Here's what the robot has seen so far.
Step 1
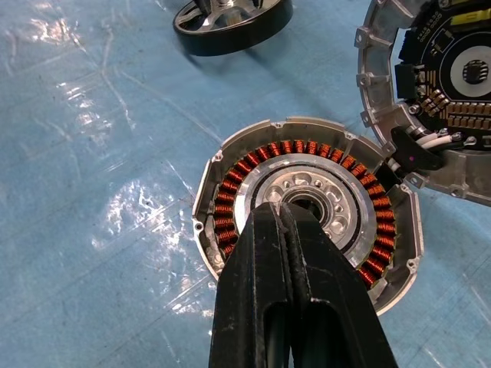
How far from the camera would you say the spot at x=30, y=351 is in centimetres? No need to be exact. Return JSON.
{"answer_cm": 12}
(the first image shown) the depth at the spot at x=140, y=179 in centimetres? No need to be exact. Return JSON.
{"answer_cm": 17}
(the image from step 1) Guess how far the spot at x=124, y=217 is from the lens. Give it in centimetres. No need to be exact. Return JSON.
{"answer_cm": 16}
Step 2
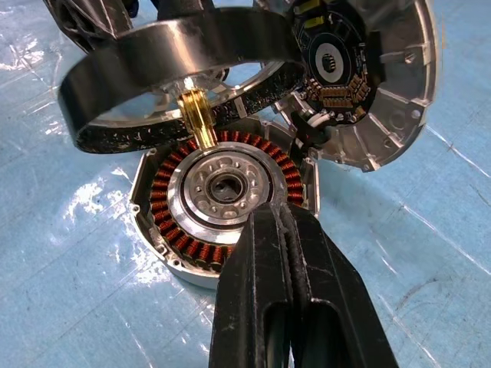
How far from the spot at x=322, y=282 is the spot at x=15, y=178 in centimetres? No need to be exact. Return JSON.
{"answer_cm": 21}
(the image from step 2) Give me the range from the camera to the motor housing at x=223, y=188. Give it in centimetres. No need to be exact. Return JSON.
{"answer_cm": 15}
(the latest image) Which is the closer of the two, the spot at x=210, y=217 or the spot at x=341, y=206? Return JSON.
{"answer": "spot at x=210, y=217"}
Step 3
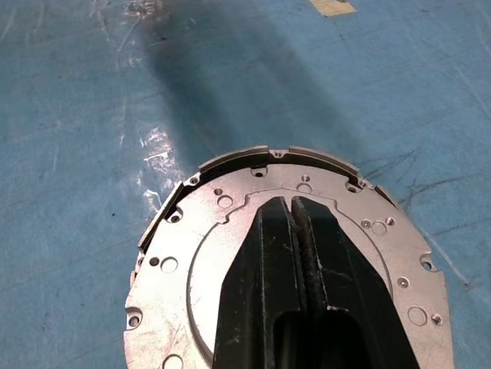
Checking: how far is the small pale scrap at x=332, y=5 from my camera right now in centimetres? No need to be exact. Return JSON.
{"answer_cm": 24}
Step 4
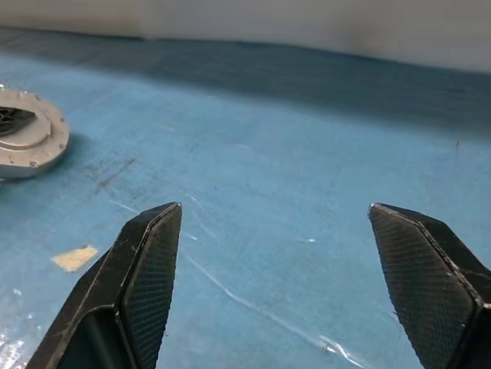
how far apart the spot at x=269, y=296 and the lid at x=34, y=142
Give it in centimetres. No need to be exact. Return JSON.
{"answer_cm": 26}
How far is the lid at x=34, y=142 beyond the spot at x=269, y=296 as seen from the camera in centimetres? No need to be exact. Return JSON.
{"answer_cm": 9}
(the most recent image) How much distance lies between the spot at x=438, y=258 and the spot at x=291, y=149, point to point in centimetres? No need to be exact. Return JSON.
{"answer_cm": 26}
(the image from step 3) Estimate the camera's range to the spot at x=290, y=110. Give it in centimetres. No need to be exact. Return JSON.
{"answer_cm": 19}
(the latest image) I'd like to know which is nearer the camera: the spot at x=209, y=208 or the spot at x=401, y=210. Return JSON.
{"answer": "spot at x=401, y=210"}
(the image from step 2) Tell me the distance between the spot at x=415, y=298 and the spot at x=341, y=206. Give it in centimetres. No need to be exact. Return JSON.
{"answer_cm": 6}
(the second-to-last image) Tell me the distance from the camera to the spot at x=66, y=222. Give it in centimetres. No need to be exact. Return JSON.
{"answer_cm": 16}
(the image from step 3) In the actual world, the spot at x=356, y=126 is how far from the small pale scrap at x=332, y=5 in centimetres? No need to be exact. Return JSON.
{"answer_cm": 11}
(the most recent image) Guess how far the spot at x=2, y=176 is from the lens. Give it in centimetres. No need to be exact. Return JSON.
{"answer_cm": 30}
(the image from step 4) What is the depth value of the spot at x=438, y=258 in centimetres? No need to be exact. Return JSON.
{"answer_cm": 7}
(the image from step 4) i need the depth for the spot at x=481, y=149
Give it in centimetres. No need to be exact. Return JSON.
{"answer_cm": 30}
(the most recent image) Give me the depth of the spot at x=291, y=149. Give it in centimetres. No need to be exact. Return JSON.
{"answer_cm": 33}
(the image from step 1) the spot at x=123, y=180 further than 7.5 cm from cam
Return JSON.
{"answer": true}
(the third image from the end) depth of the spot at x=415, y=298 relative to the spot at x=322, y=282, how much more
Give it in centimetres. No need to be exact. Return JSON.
{"answer_cm": 9}
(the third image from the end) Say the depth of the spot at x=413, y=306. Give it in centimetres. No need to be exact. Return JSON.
{"answer_cm": 15}
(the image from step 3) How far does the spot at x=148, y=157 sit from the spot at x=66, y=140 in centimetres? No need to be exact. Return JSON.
{"answer_cm": 5}
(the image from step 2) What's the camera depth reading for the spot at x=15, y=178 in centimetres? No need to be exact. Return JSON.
{"answer_cm": 19}
